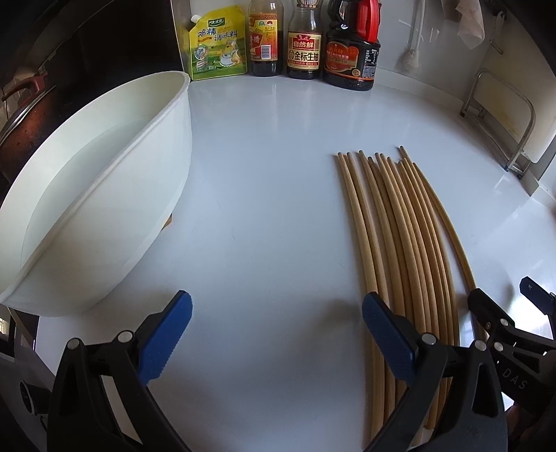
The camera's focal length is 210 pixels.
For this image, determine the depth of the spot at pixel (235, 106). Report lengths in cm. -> About 25.8 cm from the camera.
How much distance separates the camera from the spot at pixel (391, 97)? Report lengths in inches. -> Somewhere near 12.0 in.
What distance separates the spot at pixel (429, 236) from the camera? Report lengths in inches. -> 5.4 in or so.
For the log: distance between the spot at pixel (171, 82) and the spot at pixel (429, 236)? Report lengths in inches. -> Around 11.0 in.
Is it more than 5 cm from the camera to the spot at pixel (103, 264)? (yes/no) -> yes
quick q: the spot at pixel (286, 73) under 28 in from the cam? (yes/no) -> yes
